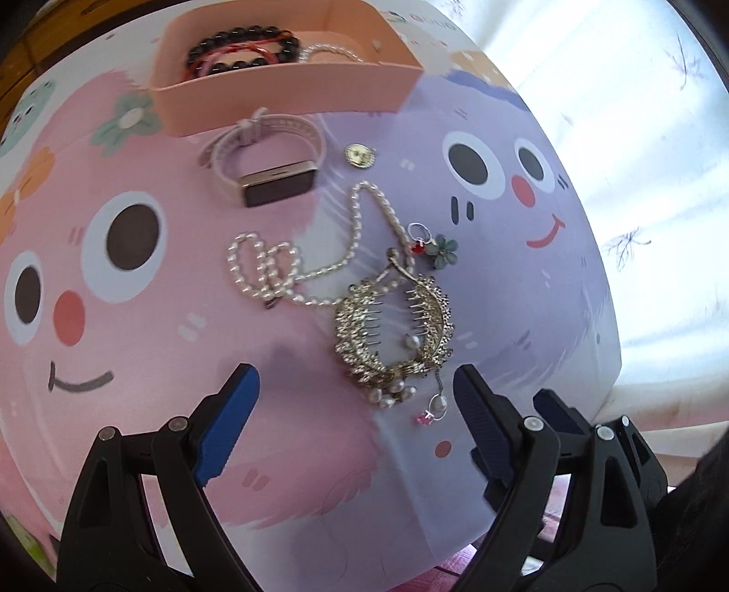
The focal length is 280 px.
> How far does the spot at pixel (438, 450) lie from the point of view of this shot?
15.5 cm
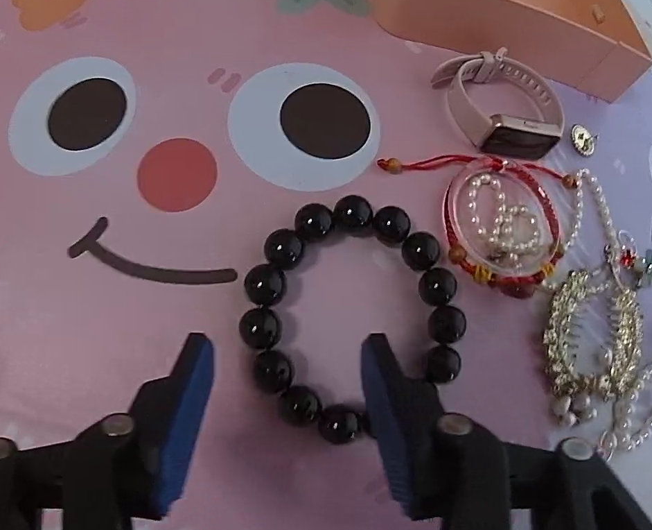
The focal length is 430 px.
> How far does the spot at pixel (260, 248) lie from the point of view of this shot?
16.6 cm
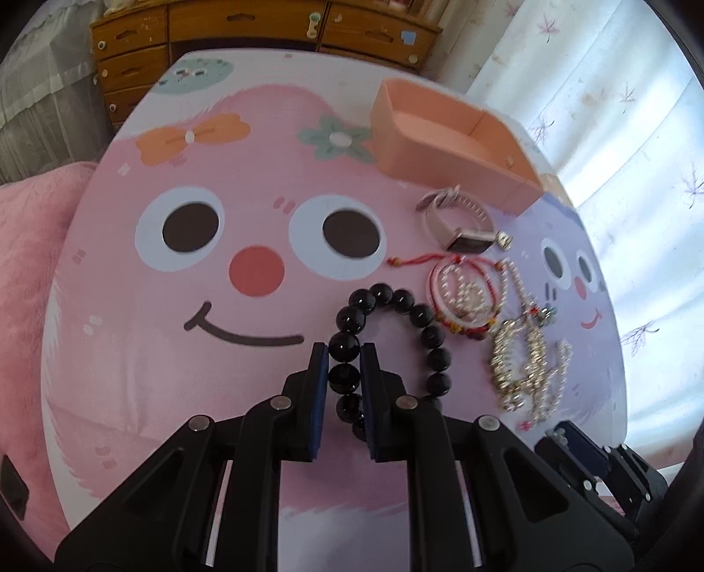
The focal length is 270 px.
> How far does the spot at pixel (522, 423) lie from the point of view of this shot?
16.0 cm
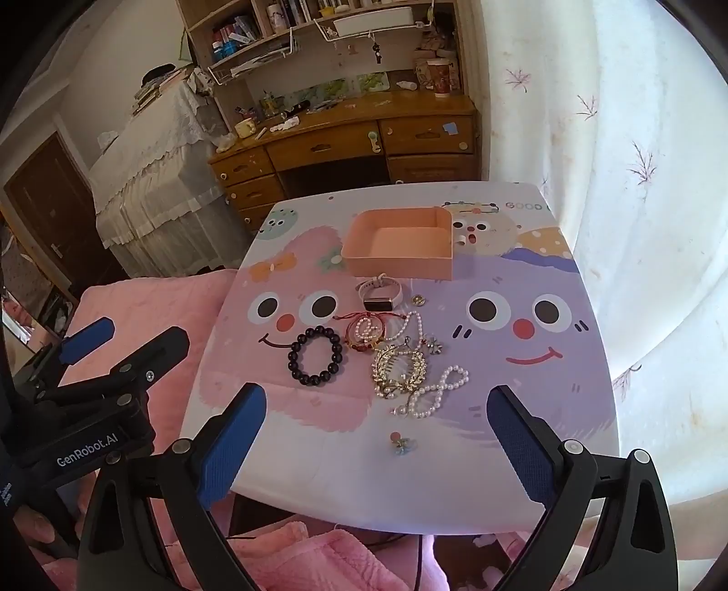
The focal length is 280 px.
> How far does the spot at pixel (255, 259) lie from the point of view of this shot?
56.9 cm
